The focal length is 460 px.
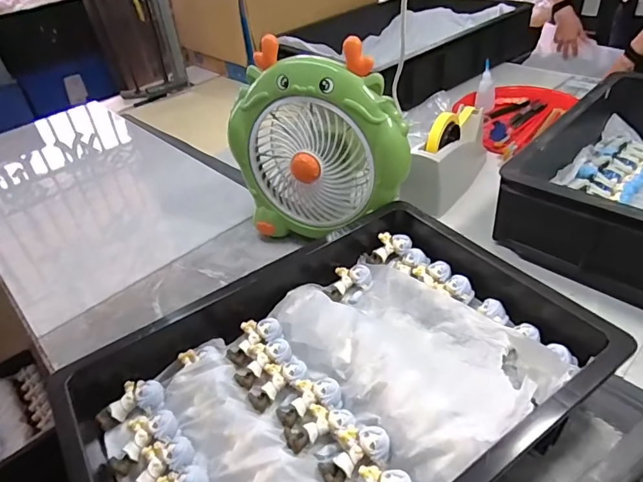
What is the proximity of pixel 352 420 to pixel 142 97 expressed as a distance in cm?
122.7

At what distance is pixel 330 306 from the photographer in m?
0.508

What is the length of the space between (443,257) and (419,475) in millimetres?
272

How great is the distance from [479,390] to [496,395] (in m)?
0.016

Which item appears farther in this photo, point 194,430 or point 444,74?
point 444,74

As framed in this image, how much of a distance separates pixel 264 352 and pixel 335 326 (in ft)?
0.261

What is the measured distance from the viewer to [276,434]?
1.340ft

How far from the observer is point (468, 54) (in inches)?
40.32

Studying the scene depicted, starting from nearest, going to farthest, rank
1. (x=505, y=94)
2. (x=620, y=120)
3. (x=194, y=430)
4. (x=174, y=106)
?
(x=194, y=430) < (x=620, y=120) < (x=505, y=94) < (x=174, y=106)

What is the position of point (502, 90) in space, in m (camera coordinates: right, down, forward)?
(0.380, -0.315, 0.962)

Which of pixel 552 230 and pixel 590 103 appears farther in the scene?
pixel 590 103

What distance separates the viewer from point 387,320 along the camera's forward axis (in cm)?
52.8

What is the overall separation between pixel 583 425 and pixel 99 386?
480mm

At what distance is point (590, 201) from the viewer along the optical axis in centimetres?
52.0

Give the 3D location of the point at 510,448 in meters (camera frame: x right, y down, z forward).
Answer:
(0.139, 0.153, 0.339)

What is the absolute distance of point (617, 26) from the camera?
1.483 metres

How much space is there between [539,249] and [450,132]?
0.226m

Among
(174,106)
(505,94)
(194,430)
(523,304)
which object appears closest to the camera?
(194,430)

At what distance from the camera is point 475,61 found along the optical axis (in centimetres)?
104.0

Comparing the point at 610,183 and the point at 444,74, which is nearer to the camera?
the point at 610,183

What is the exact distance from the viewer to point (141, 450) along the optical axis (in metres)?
0.417

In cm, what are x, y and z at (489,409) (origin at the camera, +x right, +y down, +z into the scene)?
(14.5, 14.6, 39.6)

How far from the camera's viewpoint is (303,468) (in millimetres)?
386
